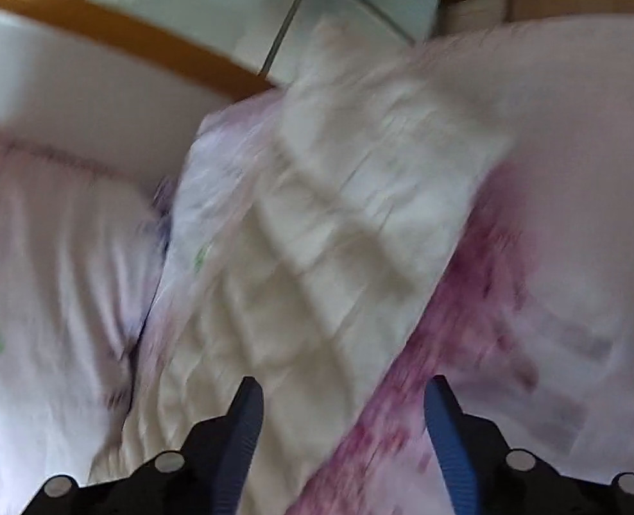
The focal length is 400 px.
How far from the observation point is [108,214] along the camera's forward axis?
0.347 metres

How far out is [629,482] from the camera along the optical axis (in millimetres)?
53

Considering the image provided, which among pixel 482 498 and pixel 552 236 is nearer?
pixel 482 498

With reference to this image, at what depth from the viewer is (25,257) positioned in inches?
11.23

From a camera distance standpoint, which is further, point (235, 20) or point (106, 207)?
point (235, 20)

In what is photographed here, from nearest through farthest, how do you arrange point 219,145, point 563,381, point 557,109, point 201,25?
point 563,381 < point 557,109 < point 219,145 < point 201,25

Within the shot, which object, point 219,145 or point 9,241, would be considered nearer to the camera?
point 9,241

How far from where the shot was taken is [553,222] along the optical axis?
121 millimetres

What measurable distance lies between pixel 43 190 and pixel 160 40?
0.267 meters

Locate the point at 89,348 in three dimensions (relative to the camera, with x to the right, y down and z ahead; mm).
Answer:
(-227, 85, 338)

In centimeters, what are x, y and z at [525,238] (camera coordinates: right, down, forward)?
(7.5, -0.8, 12.8)

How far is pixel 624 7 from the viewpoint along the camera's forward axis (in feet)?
1.853

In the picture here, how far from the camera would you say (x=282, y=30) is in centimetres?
82.5

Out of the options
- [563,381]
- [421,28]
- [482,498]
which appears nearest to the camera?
[482,498]

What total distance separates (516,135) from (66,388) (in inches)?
16.33

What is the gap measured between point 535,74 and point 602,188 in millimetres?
60

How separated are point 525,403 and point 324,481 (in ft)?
0.341

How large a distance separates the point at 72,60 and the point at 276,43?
0.569m

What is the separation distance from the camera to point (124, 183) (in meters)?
0.374

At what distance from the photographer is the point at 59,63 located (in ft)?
1.155

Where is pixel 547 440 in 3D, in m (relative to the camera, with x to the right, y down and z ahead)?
(0.073, 0.058, 0.101)

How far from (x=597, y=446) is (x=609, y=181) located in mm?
88

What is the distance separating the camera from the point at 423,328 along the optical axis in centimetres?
15.1
